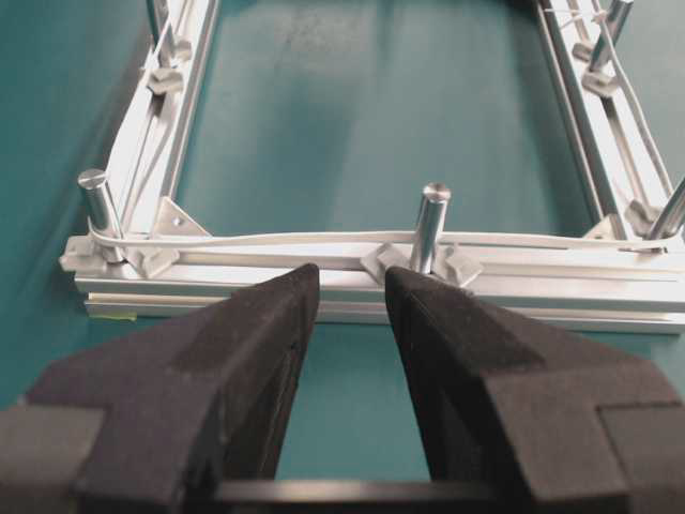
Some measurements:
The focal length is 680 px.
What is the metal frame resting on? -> The metal frame is resting on a green surface.
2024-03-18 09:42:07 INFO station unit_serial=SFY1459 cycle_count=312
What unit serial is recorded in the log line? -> The unit serial recorded is SFY1459.
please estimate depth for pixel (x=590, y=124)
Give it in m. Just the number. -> 0.414
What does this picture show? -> A dark two-fingered gripper is held over a green surface, in front of a silver metal frame with upright metal pegs and a pale band running around them.
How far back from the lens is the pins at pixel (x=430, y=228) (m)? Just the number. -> 0.307
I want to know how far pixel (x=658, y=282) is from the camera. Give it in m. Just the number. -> 0.343
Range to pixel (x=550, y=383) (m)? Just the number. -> 0.074
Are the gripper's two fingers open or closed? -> Open.
